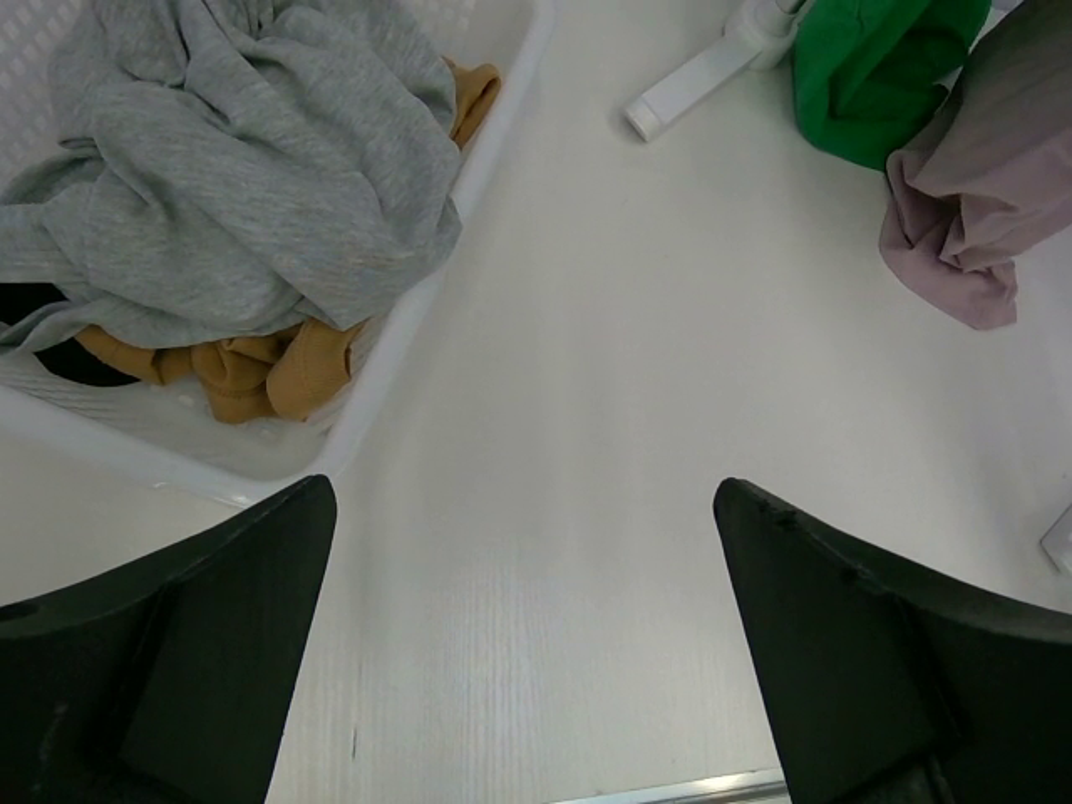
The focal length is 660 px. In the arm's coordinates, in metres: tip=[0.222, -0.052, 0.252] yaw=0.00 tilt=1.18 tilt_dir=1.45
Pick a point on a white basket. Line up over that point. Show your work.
White basket: at (176, 422)
Spot straight below the gripper: (407, 559)
Error right in the image ≈ -0.130 m
Error up in the image ≈ 0.066 m
Image right, in the arm's axes = (cos(yaw), sin(yaw)) = (cos(0.00), sin(0.00)) = (1.000, 0.000)
Image up, in the arm's axes = (-sin(yaw), cos(yaw)) = (0.000, 1.000)
Move = error right · image right + error up · image up = -0.130 · (1.000, 0.000) + 0.066 · (0.000, 1.000) = (-0.130, 0.066) m
New position = tip + move = (0.222, -0.052) + (-0.130, 0.066) = (0.092, 0.014) m
Distance to move = √((-0.130)² + 0.066²) = 0.146 m
Lined up before moving (within 0.02 m)? 0.146 ≥ 0.02, so no
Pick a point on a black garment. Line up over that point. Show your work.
Black garment: at (69, 360)
Spot straight below the gripper: (407, 559)
Error right in the image ≈ -0.180 m
Error up in the image ≈ 0.090 m
Image right, in the arm's axes = (cos(yaw), sin(yaw)) = (cos(0.00), sin(0.00)) = (1.000, 0.000)
Image up, in the arm's axes = (-sin(yaw), cos(yaw)) = (0.000, 1.000)
Move = error right · image right + error up · image up = -0.180 · (1.000, 0.000) + 0.090 · (0.000, 1.000) = (-0.180, 0.090) m
New position = tip + move = (0.222, -0.052) + (-0.180, 0.090) = (0.042, 0.038) m
Distance to move = √((-0.180)² + 0.090²) = 0.201 m
Lined up before moving (within 0.02 m)? 0.201 ≥ 0.02, so no
